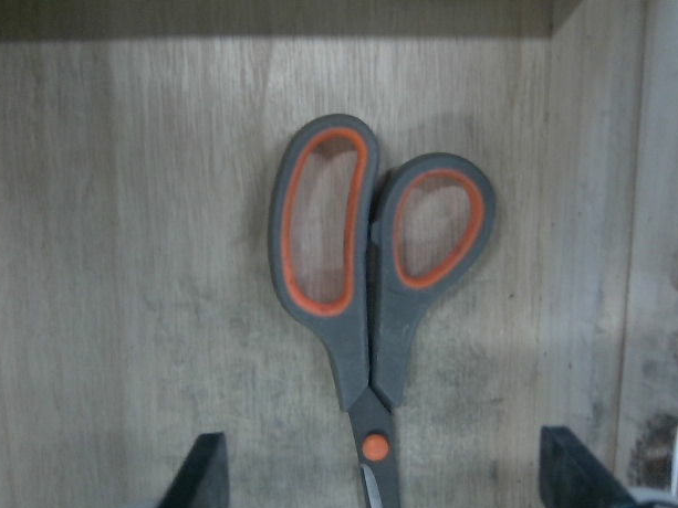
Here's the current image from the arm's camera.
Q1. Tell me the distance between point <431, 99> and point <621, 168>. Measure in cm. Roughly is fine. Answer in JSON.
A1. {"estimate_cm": 6}

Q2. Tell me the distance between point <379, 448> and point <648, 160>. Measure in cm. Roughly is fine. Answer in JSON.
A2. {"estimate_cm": 13}

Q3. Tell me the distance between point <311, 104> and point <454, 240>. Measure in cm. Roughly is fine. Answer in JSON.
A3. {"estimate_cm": 7}

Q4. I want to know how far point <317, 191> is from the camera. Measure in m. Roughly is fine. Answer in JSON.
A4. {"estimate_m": 0.18}

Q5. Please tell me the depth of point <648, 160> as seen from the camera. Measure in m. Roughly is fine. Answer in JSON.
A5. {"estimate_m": 0.14}

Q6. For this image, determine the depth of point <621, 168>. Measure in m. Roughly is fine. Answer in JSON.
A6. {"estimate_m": 0.16}

